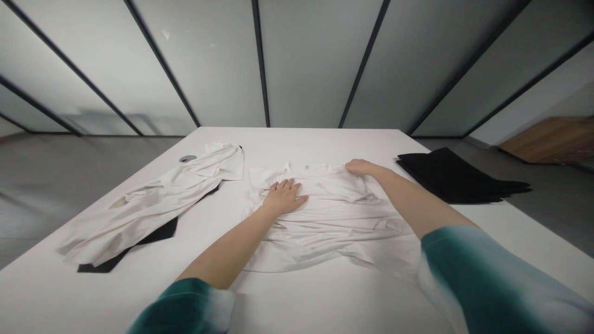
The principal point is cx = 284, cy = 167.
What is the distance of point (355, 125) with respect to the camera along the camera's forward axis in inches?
78.01

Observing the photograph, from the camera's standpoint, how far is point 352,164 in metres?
0.48

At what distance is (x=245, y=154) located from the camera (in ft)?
2.08

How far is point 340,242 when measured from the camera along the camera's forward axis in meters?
0.31

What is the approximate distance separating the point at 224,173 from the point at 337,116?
185.6 cm

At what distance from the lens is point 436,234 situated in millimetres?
236

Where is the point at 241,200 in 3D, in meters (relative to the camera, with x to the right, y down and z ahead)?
(-0.135, 0.137, 0.457)

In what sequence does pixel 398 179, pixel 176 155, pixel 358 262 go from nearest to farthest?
pixel 358 262
pixel 398 179
pixel 176 155

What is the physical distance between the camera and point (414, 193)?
292mm

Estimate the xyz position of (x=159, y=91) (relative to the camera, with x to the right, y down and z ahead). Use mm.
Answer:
(-1506, -1221, 1739)

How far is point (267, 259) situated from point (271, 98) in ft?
6.45

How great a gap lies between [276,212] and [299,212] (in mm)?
65

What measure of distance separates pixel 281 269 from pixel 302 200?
7.90 inches

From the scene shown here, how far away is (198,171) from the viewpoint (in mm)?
502

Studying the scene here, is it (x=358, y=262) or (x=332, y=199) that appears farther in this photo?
(x=332, y=199)

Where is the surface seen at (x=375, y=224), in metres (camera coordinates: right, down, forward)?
(0.225, 0.185, 0.356)

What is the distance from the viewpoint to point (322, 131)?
2.772 feet

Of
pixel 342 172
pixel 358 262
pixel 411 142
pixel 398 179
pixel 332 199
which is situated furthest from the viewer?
pixel 411 142

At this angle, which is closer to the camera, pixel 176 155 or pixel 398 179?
pixel 398 179

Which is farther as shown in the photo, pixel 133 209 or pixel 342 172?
pixel 342 172

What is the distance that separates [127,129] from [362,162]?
3.60m

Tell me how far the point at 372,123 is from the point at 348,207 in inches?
79.69

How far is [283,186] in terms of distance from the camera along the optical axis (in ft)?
1.48
